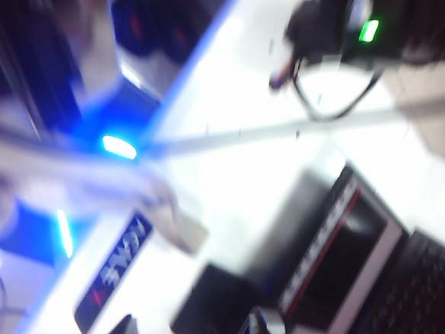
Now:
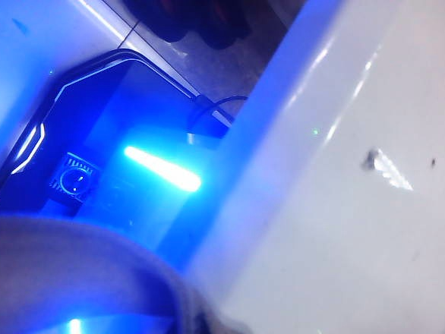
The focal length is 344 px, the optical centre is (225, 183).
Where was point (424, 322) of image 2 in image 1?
[247, 214]
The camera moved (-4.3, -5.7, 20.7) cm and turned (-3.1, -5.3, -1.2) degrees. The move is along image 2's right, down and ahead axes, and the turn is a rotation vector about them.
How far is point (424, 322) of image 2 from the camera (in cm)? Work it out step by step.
Same point in image 1: (247, 214)
Lens distortion: small
Without the rotation = (247, 214) rotated by (3.1, 5.3, 1.2) degrees = (279, 196)
Shift in x = 279 − 424 = -145 px
Pixels from centre = 279 − 225 = 54 px
Depth = (focal length × move right − pixels from centre × move ahead) / shift = (344 × (-4.3) − 54 × 20.7) / (-145) = (-1479.2 − 1117.8) / (-145) = -2597 / (-145) = 17.9 cm
